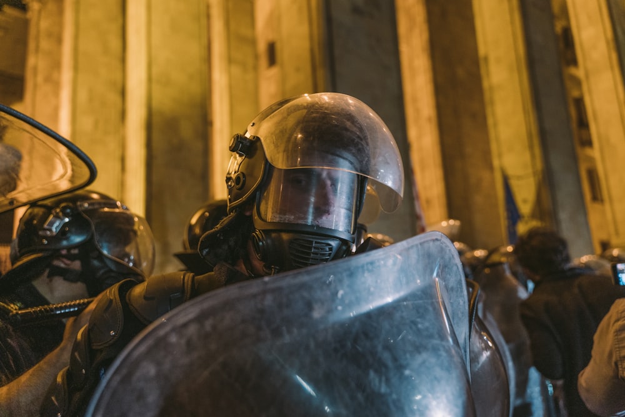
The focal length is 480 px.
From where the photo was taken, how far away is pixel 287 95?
20.2ft

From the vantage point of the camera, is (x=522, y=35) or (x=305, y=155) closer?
(x=305, y=155)

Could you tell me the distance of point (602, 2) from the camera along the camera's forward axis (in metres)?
11.2

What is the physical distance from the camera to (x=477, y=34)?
11.7 metres

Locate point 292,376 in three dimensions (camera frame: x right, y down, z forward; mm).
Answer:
(-32, 273, 789)

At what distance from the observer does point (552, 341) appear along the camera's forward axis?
2.66 meters

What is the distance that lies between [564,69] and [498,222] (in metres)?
12.1

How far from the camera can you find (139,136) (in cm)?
659

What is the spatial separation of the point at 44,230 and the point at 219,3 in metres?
11.1

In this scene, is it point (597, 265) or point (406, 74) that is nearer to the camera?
point (597, 265)

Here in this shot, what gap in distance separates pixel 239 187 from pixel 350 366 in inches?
33.6

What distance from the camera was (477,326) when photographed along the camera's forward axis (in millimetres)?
1396

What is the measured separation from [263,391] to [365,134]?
0.93 meters

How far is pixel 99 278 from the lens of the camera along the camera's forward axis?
91.4 inches

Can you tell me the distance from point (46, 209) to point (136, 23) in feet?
18.2

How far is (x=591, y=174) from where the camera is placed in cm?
1920

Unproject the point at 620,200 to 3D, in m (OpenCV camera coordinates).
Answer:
(6.77, -0.16, 10.62)

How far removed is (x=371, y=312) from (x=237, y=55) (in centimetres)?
1200

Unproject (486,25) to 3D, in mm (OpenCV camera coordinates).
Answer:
(4076, -4273, 11328)

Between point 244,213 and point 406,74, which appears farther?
point 406,74

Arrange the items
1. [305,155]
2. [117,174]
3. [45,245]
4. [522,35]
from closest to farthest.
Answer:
[305,155], [45,245], [117,174], [522,35]

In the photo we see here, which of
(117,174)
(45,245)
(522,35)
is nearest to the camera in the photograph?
(45,245)

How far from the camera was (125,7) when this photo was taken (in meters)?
8.94
